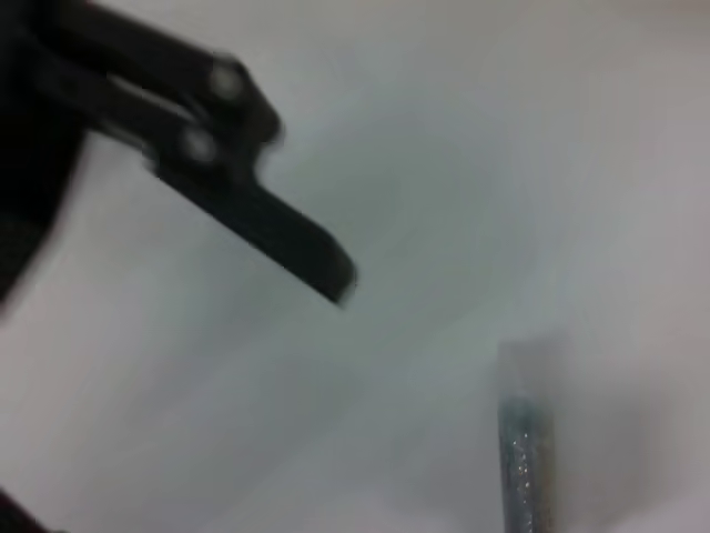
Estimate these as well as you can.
> For this image, determine the depth of pixel 489,319. (in cm)
Approximately 21.6 cm.
> distance from camera to pixel 470,350 (cm)?
Approximately 21.6 cm.
> Using depth, how far is pixel 378,137 from pixel 489,319 (cm)?
Approximately 7.5 cm.
> From this vantage point, how far off is pixel 34,432 (cm)?
Approximately 25.3 cm.
> Which is closest to the camera between pixel 44,368 and pixel 566,294?
Pixel 566,294.
